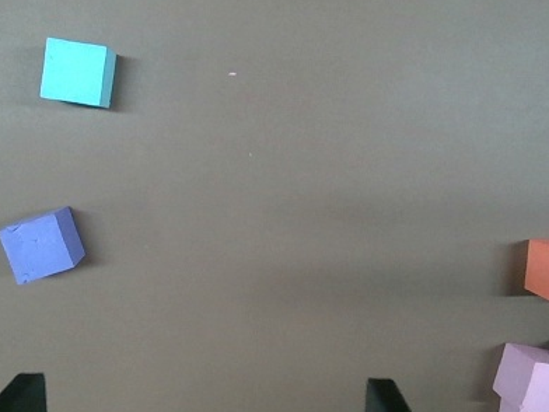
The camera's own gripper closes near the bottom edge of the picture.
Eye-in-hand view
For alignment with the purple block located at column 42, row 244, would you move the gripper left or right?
left
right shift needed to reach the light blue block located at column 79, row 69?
no
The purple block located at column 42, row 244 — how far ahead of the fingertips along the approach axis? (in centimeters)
39.1 centimeters
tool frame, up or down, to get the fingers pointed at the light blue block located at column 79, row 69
up
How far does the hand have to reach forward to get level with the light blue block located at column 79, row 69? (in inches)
15.0 inches
